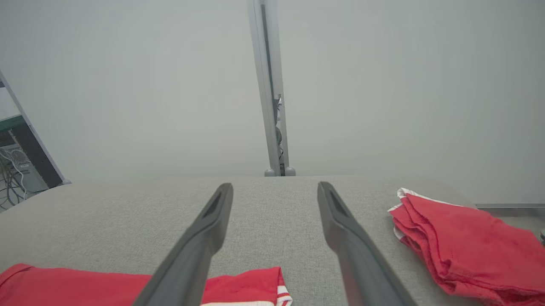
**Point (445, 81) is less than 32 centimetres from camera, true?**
no

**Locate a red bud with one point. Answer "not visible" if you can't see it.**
not visible

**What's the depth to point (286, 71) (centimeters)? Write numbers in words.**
sixty-two centimetres

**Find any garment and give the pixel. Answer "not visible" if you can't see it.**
(76, 285)

